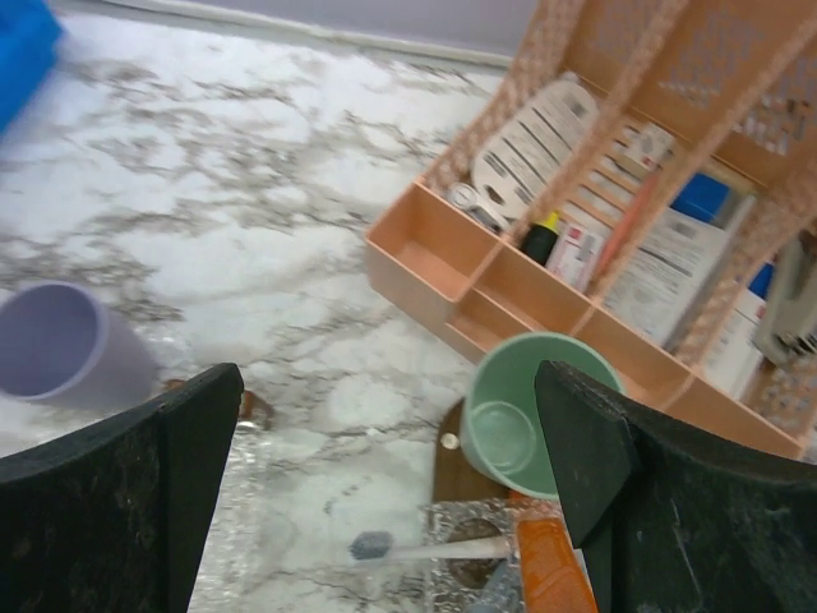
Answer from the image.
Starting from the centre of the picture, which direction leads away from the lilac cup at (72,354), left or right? right
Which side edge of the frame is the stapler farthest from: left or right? left
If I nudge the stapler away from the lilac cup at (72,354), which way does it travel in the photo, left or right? right
